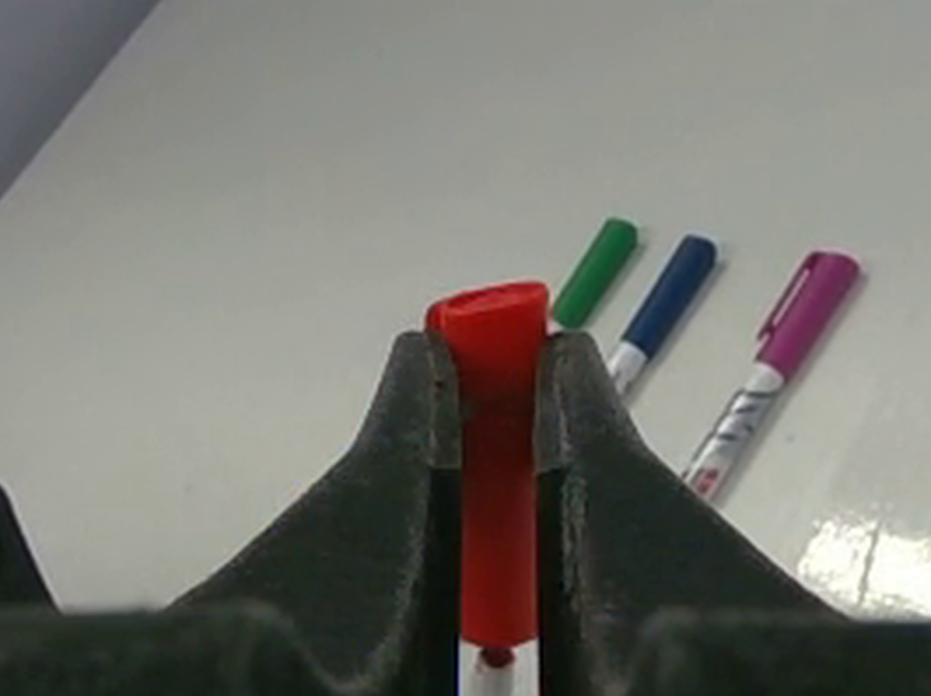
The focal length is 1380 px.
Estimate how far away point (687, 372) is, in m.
0.412
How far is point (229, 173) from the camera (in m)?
0.636
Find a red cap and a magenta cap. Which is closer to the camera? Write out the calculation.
Red cap: pixel (495, 330), depth ≈ 13.7 cm
Magenta cap: pixel (827, 278), depth ≈ 39.6 cm
Comparison: 13.7 < 39.6
Closer to the camera: red cap
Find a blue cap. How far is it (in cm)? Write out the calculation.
Pixel: (687, 267)
Edges: (641, 346), (706, 239)
Size in the image = √((706 − 641)² + (346 − 239)²) = 125 px
Actual size ≈ 4.0 cm
Depth = focal length × actual size ÷ size in the image = 1380 × 4.0 ÷ 125 = 44.2 cm
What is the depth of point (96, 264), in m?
0.648
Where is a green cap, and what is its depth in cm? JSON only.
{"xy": [610, 250], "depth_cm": 45.3}
